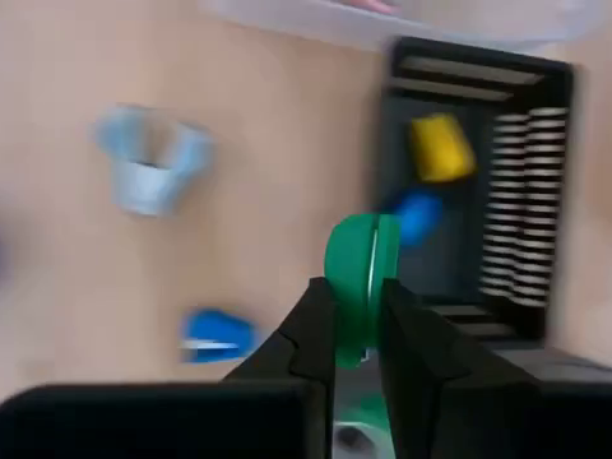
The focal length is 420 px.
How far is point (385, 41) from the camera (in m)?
0.248
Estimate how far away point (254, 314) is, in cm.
24.6
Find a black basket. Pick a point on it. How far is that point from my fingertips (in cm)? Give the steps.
Where the fingertips would meet: at (358, 298), depth ≈ 10.9 cm
Black basket: at (480, 265), depth ≈ 27.4 cm
Forward = object depth - fingertip depth = 27.4 - 10.9 = 16.5 cm
Right of the fingertips ≈ 9.7 cm
Down from the fingertips ≈ 0.7 cm
Distance = sqrt(forward^2 + right^2 + down^2) = sqrt(16.5^2 + 9.7^2 + 0.7^2) = 19.2 cm
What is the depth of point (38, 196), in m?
0.214
